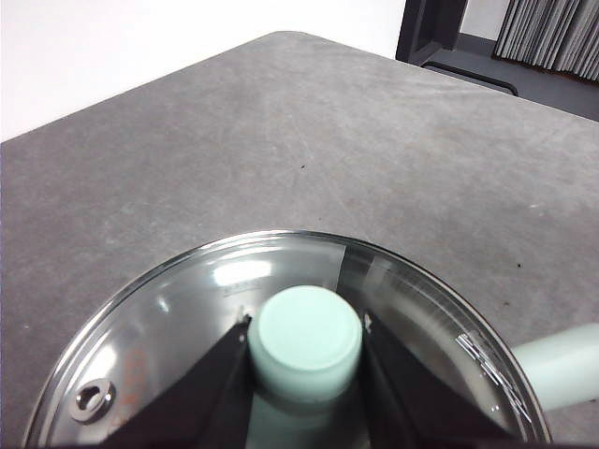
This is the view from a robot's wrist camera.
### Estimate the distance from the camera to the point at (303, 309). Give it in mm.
116

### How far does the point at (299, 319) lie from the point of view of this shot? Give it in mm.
113

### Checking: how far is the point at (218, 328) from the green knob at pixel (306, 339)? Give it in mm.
71

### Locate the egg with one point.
Not in view.

